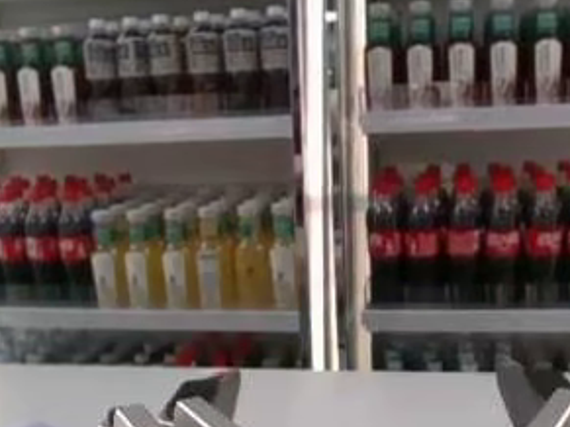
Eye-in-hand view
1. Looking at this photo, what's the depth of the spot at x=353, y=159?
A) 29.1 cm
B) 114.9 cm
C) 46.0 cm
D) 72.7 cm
B
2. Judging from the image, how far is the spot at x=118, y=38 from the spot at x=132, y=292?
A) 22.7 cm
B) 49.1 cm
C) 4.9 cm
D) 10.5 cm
B
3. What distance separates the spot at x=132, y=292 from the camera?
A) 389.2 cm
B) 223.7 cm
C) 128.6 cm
C
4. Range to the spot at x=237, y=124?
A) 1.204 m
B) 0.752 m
A
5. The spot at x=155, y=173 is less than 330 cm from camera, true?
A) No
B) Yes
B
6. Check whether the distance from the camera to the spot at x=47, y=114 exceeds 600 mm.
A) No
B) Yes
B
